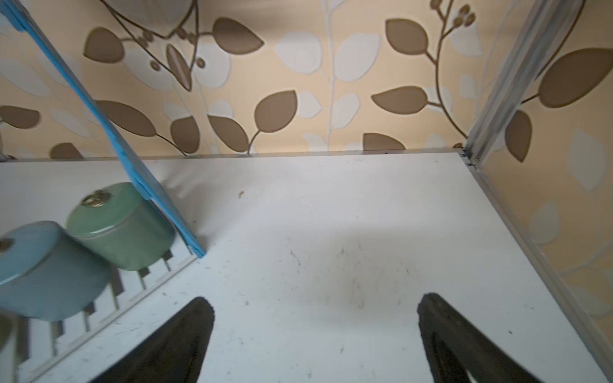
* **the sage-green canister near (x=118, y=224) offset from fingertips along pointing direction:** 0.14 m
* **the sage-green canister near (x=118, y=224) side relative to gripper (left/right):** Left
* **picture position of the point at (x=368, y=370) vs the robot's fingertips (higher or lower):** Lower
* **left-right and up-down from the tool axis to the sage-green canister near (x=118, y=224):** Left by 0.23 m, then down by 0.06 m
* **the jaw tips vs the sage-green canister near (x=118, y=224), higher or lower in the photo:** Lower
